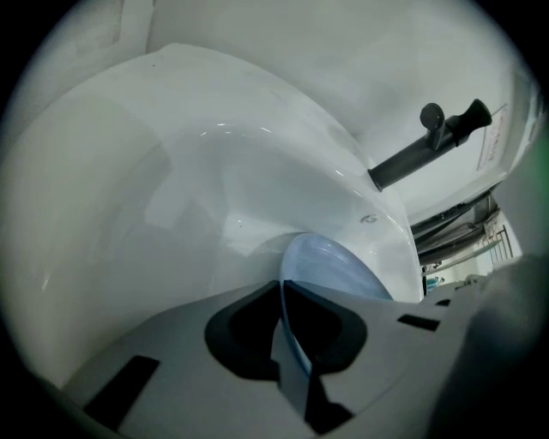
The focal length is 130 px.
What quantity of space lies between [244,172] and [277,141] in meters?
0.036

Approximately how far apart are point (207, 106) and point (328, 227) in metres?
0.204

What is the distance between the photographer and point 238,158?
0.087 meters

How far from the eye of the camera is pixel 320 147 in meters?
0.117

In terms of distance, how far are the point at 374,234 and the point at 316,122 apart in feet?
0.815

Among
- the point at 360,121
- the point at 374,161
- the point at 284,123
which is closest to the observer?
the point at 284,123

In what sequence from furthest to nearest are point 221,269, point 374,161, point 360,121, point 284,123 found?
point 374,161 → point 360,121 → point 221,269 → point 284,123

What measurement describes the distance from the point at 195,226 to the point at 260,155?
3.27 inches

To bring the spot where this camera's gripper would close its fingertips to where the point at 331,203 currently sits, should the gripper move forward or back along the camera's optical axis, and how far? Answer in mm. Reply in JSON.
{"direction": "forward", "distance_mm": 42}

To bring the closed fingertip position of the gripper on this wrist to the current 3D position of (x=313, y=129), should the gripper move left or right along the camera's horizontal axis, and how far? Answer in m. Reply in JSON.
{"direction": "right", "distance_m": 0.033}

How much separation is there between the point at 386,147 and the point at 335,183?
0.201 m

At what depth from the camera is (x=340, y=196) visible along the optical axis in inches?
5.67

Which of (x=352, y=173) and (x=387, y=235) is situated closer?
(x=352, y=173)

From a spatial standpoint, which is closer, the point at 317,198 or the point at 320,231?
the point at 317,198

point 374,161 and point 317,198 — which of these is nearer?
point 317,198

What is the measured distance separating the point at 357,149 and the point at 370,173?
45 mm

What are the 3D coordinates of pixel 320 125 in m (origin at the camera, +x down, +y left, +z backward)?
(-0.111, -0.053, -0.128)

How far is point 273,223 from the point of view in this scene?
6.41 inches

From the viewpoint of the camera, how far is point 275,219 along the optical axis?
0.158 metres

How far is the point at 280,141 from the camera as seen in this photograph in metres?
0.090

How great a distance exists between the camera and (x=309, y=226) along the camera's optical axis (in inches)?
7.25

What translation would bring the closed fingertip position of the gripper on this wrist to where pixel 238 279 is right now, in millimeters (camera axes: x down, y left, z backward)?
(12, 48, -23)

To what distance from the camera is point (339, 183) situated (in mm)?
130

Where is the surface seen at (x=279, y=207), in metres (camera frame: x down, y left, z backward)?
(-0.013, -0.005, -0.144)

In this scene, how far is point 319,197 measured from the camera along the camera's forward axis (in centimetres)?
14.1

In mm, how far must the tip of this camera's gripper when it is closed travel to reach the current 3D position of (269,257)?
47

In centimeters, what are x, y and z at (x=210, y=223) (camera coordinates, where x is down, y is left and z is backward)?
(0.4, 6.4, -12.0)
